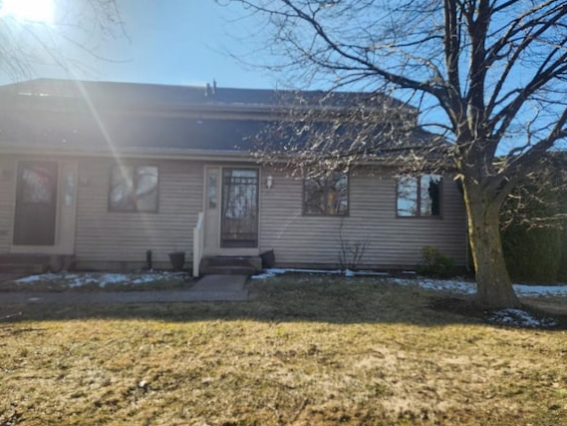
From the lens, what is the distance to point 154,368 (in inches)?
123

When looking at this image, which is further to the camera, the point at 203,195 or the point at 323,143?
the point at 203,195

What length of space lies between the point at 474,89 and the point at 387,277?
15.3 ft

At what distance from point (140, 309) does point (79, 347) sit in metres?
1.60

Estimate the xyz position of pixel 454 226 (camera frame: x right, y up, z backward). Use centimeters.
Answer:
(459, -38, -959)

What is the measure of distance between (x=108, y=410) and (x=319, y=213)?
7577 millimetres

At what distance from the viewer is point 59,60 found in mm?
4103

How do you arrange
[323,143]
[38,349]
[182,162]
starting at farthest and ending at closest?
[182,162] → [323,143] → [38,349]

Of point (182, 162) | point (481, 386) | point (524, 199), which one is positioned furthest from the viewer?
point (182, 162)

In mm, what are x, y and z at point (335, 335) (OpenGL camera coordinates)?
(595, -1409, -4106)

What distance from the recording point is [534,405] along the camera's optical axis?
2605 mm

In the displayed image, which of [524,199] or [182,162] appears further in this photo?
[182,162]

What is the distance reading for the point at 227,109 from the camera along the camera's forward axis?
11.3 meters

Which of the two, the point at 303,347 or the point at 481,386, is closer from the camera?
the point at 481,386

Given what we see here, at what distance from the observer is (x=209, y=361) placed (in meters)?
3.30

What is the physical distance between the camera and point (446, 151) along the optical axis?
533 cm

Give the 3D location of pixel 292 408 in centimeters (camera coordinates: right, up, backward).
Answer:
(6, -137, -250)

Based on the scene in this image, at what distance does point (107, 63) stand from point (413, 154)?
429 cm

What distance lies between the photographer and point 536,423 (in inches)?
93.5

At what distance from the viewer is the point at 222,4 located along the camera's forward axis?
17.2 ft

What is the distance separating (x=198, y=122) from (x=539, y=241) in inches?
376

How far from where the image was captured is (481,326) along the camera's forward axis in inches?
181

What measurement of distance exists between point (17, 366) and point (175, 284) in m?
4.03
